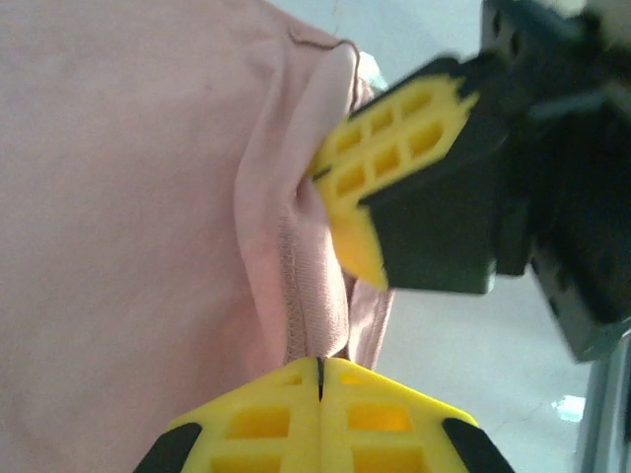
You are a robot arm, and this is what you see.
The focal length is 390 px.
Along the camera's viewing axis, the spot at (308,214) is 4.8 inches out.
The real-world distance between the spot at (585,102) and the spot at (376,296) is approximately 6.5 inches.
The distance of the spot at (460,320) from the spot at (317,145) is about 6.8 inches.
